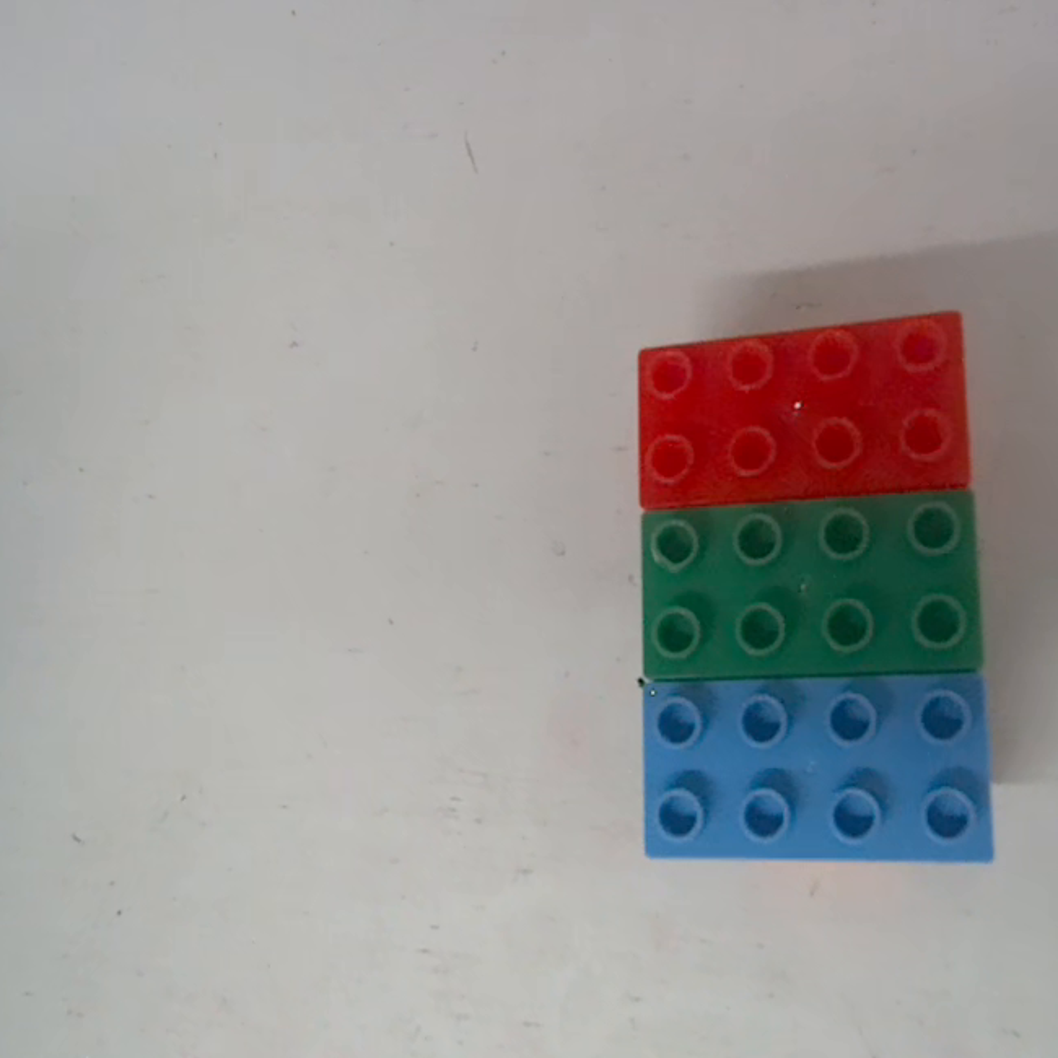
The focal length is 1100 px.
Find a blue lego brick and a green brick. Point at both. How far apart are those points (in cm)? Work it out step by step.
Blue lego brick: at (834, 772), depth ≈ 20.1 cm
Green brick: at (778, 588), depth ≈ 20.8 cm
Difference across the image ≈ 3.3 cm
Depth difference = 20.8 − 20.1 = 0.7 cm
Distance = √(difference across the image² + depth difference²) = √(3.3² + 0.7²) = 3.4 cm
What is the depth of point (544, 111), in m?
0.282
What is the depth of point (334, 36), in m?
0.303
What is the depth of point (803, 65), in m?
0.266
